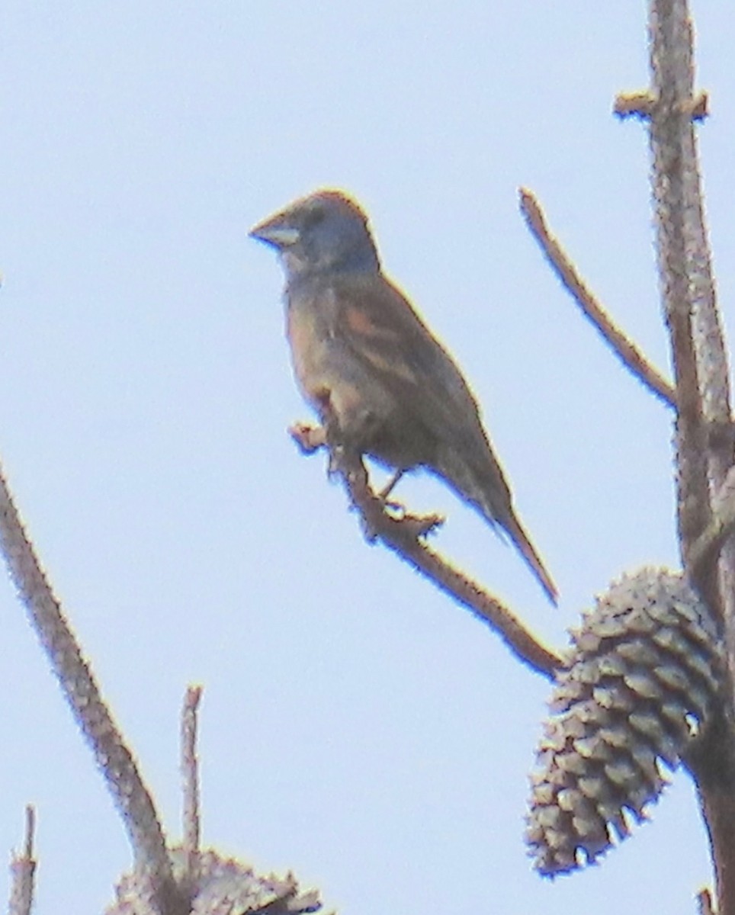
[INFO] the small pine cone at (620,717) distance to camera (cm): 76.1
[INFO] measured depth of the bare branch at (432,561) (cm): 90.6
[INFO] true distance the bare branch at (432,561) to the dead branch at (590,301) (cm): 10.5
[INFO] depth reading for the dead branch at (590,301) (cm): 87.3
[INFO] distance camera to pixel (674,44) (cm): 75.3
